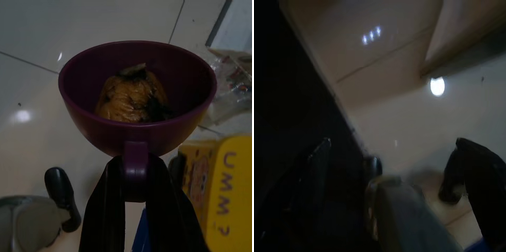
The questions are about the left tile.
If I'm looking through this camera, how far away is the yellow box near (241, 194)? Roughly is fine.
34 cm
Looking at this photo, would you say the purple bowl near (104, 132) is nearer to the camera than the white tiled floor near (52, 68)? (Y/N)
Y
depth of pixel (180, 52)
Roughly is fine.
15 cm
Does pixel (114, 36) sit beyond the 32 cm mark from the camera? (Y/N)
Y
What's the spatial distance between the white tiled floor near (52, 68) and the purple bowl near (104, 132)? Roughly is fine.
59 cm
